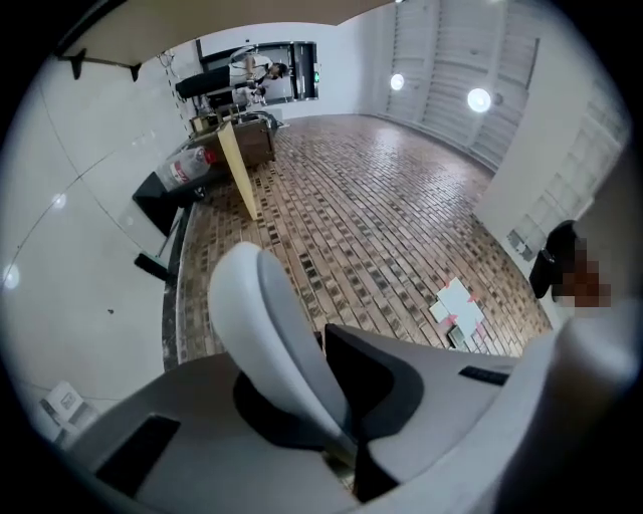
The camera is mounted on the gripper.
Input: Which is nearest the camera out of pixel x=348, y=258 and pixel x=311, y=161?
Output: Pixel x=348, y=258.
Input: What's the distance from my viewpoint to pixel x=285, y=192?
Output: 1.21 meters.
Input: Check whether the distance from the camera to pixel x=395, y=179 exceeds 0.9 meters.
Output: Yep.
Input: distance from pixel x=348, y=258 to pixel x=345, y=273?
Output: 0.09 meters.
Input: What's the depth of pixel x=239, y=162 in this frame?
Output: 0.95 meters.
Input: Pixel x=292, y=172 further away than pixel x=345, y=273?
Output: Yep.
